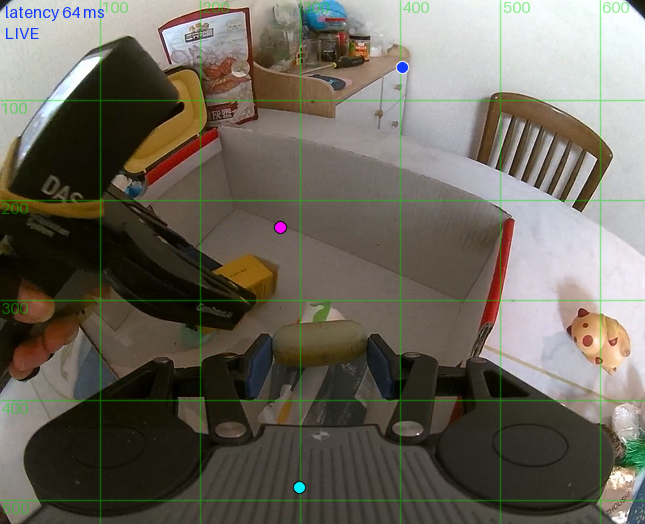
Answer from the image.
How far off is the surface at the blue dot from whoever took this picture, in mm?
782 millimeters
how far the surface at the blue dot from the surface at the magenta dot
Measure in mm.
815 millimeters
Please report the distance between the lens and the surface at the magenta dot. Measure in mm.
322 millimeters
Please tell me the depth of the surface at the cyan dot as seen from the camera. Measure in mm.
41 millimeters
